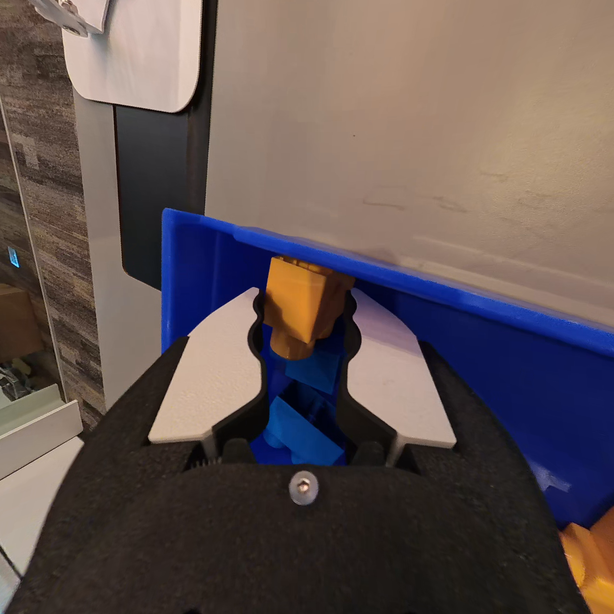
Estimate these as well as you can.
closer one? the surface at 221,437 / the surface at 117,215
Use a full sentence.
Of the two, the surface at 221,437 and the surface at 117,215, the one nearest the camera is the surface at 221,437.

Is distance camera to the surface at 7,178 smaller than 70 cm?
nope

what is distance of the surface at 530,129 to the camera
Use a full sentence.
The camera is separated from the surface at 530,129 by 12.6 cm.

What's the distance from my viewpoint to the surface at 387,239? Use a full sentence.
Seen from the camera, the surface at 387,239 lies at a depth of 16.7 cm.

